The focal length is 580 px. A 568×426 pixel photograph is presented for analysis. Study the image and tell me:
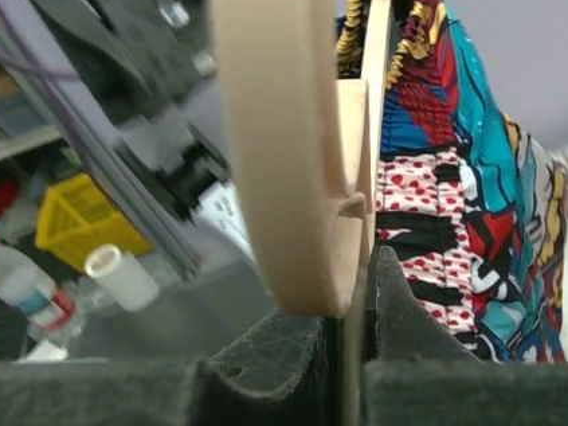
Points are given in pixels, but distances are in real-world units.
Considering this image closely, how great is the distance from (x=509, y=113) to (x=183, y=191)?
51.3 centimetres

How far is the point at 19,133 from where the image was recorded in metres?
2.461

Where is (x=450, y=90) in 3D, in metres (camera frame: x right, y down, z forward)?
(0.058, -0.042, 0.194)

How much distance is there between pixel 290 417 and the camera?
1.86 inches

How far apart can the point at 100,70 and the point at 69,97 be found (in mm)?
495

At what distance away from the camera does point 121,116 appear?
35.2cm

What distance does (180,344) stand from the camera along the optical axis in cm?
92.4

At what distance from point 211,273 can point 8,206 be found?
2.191 m

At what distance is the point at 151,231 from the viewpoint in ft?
3.118

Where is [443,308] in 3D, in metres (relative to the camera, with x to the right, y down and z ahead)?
(0.053, 0.032, 0.189)

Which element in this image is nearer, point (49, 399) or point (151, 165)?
point (49, 399)

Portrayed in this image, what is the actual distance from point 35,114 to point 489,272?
8.089 ft

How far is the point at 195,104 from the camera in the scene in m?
0.853

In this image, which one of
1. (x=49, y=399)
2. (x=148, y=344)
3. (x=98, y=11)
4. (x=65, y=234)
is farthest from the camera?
(x=65, y=234)

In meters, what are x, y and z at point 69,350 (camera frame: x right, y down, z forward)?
(-0.333, 0.215, 1.002)

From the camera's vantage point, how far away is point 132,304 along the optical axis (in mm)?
999

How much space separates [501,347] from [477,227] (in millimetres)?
44

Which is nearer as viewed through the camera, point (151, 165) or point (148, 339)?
point (151, 165)

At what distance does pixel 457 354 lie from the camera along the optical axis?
8.0cm

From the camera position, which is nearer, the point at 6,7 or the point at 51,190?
the point at 6,7

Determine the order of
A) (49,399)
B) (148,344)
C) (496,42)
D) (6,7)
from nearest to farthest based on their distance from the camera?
(49,399), (6,7), (496,42), (148,344)

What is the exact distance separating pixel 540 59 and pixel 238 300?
0.592 meters

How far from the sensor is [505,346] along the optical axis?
20.1cm
